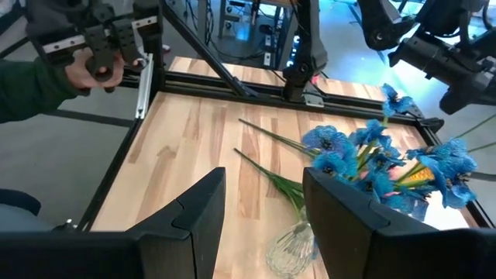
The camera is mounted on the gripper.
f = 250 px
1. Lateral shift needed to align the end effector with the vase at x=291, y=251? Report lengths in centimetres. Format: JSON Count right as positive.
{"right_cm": 5.2}
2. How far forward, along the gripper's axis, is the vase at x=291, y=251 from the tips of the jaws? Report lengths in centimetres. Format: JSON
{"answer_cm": 17.4}
